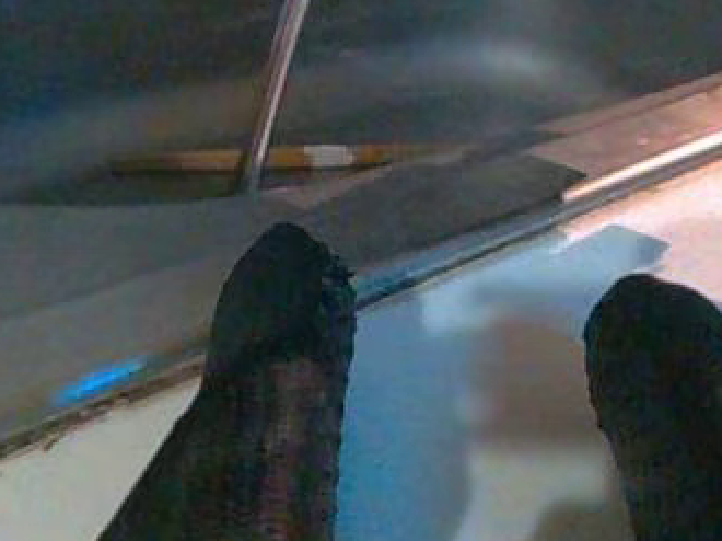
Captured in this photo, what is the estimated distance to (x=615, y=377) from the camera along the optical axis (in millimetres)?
90

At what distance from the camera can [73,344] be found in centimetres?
11.3

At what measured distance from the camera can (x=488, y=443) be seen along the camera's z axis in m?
0.110

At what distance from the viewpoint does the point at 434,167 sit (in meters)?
0.150

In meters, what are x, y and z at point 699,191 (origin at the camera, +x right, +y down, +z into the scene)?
(0.061, -0.014, 0.157)

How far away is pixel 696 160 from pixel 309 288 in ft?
0.328

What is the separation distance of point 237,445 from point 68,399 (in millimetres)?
46

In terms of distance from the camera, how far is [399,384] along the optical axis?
116 millimetres

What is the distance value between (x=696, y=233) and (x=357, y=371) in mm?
68

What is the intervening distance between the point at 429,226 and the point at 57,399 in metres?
0.060

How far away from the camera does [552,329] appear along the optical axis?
0.414 feet

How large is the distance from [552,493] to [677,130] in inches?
3.51

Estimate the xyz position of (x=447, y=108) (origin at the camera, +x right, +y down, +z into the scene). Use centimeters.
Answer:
(5.5, -10.3, 57.0)

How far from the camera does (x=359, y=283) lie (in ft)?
0.408

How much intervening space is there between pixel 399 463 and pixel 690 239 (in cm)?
7.0

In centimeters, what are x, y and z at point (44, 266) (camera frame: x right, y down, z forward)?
(-4.5, 0.0, 12.8)

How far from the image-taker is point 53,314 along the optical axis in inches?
4.66

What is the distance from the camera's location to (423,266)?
131 millimetres
